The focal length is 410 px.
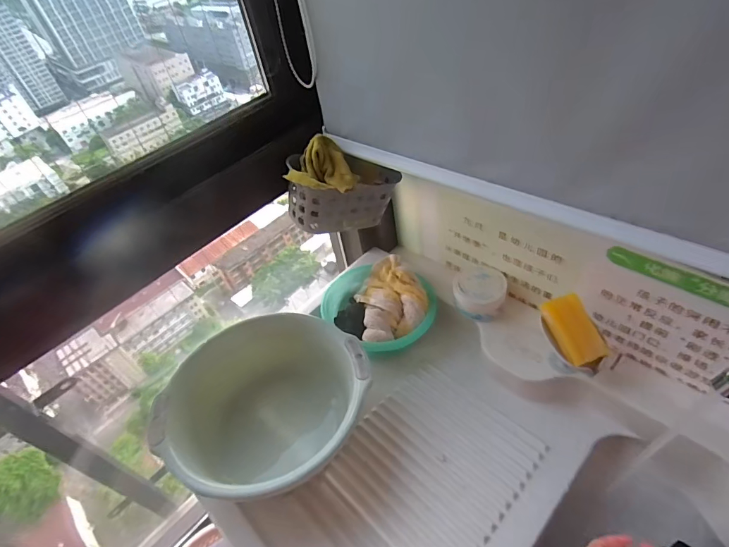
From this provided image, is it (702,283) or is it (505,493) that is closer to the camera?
(702,283)

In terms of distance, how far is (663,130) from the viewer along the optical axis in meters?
0.386

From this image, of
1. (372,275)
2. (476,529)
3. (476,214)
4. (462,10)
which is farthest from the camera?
(372,275)

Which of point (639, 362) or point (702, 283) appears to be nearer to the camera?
point (702, 283)

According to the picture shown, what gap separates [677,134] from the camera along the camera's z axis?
378 mm

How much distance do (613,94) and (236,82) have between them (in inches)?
21.06

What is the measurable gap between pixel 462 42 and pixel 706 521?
759mm

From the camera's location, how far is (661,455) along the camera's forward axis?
65.4 centimetres

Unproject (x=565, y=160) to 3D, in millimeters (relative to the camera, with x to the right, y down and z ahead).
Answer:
(229, -129, 473)

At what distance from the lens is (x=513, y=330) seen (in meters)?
0.764

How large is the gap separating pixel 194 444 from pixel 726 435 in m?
0.801

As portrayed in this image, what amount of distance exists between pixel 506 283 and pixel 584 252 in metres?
0.163

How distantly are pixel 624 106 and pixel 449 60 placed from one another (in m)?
0.217

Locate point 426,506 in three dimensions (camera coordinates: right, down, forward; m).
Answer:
(0.091, 0.343, 0.608)

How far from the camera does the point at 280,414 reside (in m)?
0.761

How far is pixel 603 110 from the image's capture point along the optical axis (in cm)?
42.9

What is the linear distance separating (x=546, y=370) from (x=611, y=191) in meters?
0.368

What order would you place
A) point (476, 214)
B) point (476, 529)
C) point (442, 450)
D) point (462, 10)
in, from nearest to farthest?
point (462, 10) → point (476, 529) → point (442, 450) → point (476, 214)

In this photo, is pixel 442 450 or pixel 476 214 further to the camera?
pixel 476 214

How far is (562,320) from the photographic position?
64.8 centimetres

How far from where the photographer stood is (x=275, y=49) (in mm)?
675

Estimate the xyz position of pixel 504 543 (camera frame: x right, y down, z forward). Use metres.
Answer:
(0.193, 0.373, 0.570)

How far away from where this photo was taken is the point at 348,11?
54.5 cm
